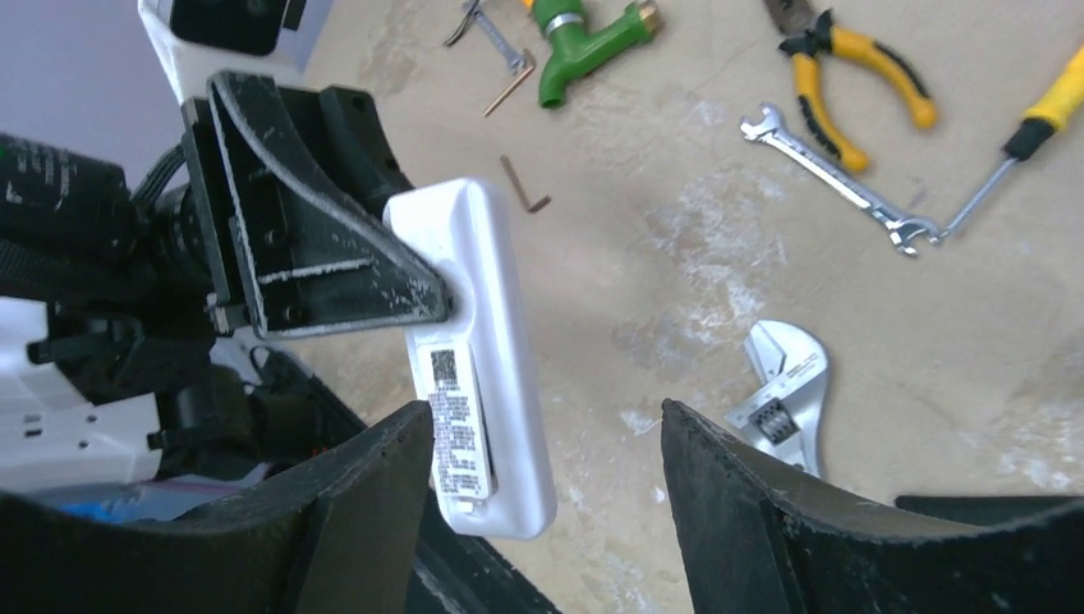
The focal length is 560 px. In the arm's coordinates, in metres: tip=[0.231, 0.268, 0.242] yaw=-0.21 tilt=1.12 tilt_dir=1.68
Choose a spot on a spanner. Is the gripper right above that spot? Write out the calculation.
Spanner: at (770, 133)
Spot straight below the gripper: (749, 423)
Error right in the picture ≈ 0.028 m
Error up in the picture ≈ 0.178 m
Picture right, in the arm's axes = (cos(yaw), sin(yaw)) = (cos(-0.21), sin(-0.21)) = (0.978, -0.208)
Picture up, in the arm's axes = (-sin(yaw), cos(yaw)) = (0.208, 0.978)
Move = error right × picture right + error up × picture up = 0.028 × (0.978, -0.208) + 0.178 × (0.208, 0.978) = (0.064, 0.168) m
Target = tip + move = (0.231, 0.268) + (0.064, 0.168) = (0.295, 0.436) m
Distance to move = √(0.064² + 0.168²) = 0.180 m
Lined up (within 0.02 m)? 0.180 ≥ 0.02, so no
